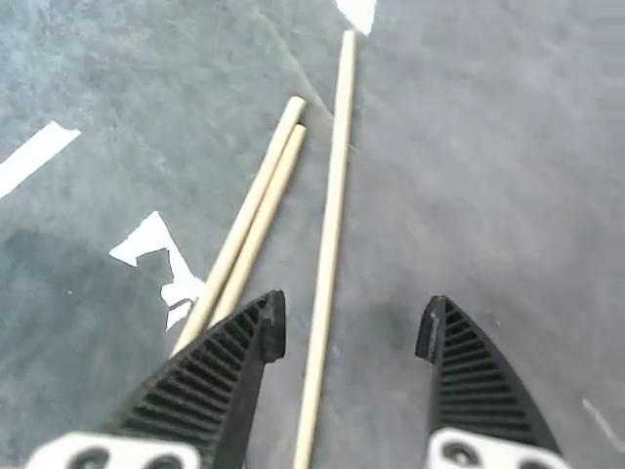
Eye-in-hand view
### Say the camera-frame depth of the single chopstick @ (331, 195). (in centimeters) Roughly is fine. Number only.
18

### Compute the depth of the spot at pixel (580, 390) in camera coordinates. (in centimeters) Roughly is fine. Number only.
17

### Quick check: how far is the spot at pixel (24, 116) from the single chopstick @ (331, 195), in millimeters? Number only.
145

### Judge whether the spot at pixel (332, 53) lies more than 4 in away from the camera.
Yes

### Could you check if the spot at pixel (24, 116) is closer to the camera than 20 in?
Yes

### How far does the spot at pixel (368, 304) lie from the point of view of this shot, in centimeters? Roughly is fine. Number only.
18

